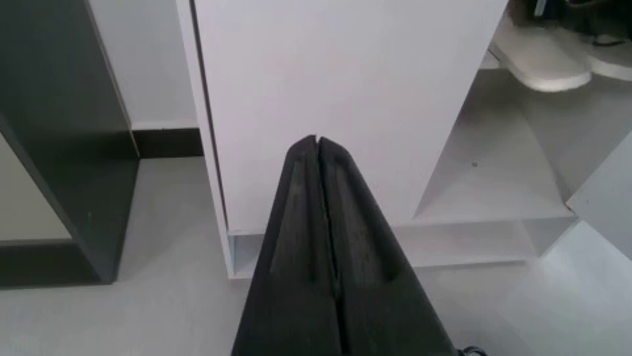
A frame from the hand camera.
Prompt: From the camera's point of view, how much farther is the point at [538, 109] than the point at [430, 170]? No need to be exact.
Response: 15 cm

Prompt: For my depth test, please say which of the point at [444, 63] and the point at [506, 107] is the farther object.
Response: the point at [506, 107]

Prompt: Which of these is closer to the viewer: the point at [530, 223] or the point at [297, 121]?
Response: the point at [297, 121]

Prompt: The point at [489, 325] is how far from the camera? No need to be exact.
Response: 59 cm

Prompt: What's the length of the vector from the point at [489, 325] to the point at [506, 107]? No need to be exact.
Response: 31 cm

